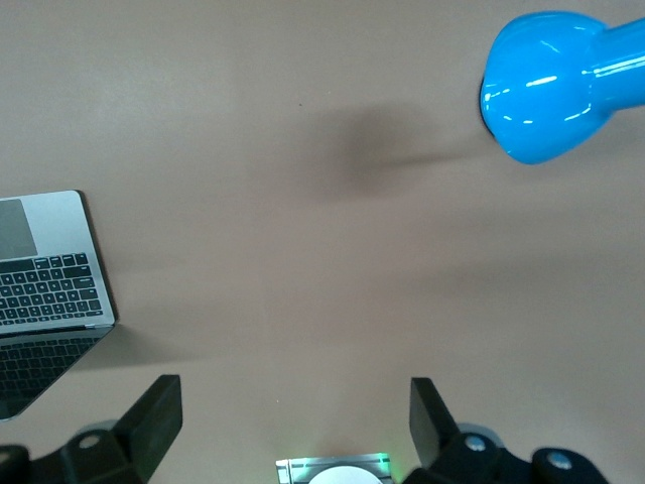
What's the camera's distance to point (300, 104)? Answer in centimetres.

Maybe 52.4 cm.

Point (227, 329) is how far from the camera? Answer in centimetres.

Maybe 61.1 cm.

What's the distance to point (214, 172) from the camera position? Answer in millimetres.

Approximately 548 mm.

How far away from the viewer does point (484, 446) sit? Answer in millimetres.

Estimated at 101 mm.

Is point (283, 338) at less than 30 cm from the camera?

no

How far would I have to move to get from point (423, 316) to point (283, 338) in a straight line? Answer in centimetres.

roughly 22.2 cm

